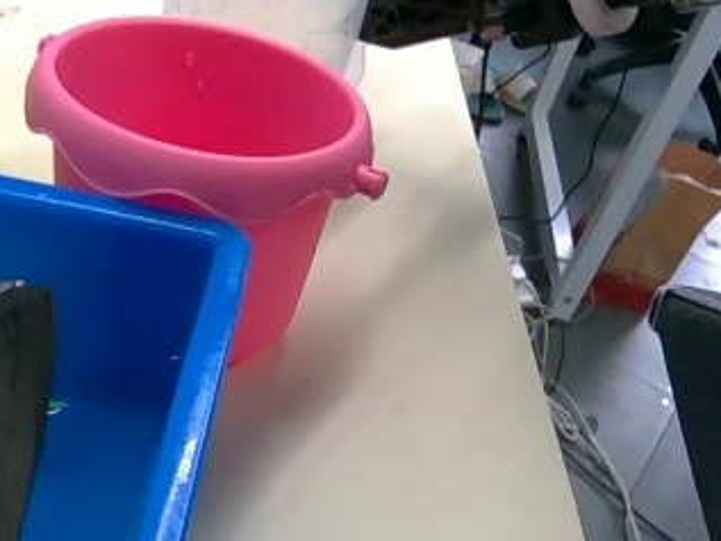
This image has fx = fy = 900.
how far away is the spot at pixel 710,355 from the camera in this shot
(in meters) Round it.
About 0.09 m

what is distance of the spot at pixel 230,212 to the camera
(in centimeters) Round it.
About 28 cm

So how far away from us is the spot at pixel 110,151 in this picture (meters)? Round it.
About 0.27 m

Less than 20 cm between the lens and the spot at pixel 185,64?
No

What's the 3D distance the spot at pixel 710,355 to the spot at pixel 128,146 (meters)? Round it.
About 0.21 m

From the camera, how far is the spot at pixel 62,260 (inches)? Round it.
About 11 in

